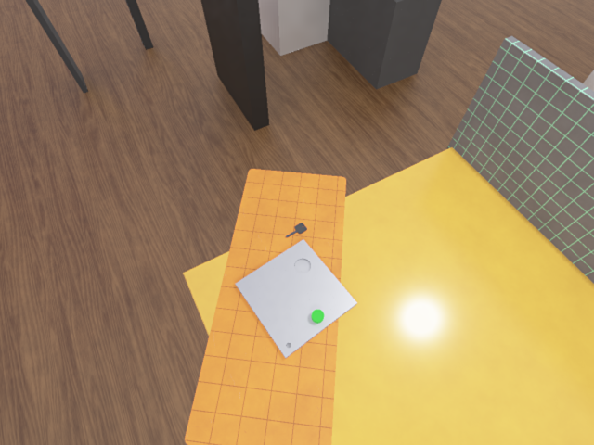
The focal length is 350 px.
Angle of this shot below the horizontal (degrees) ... 59 degrees
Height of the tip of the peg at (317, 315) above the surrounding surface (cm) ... 1.2 cm
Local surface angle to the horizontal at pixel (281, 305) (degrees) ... 0 degrees
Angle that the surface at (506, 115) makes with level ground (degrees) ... 90 degrees
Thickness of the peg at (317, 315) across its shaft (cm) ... 2.4 cm
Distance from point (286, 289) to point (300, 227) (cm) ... 14.6 cm
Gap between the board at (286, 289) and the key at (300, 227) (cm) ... 1.8 cm
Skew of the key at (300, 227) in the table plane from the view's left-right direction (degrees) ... 35 degrees
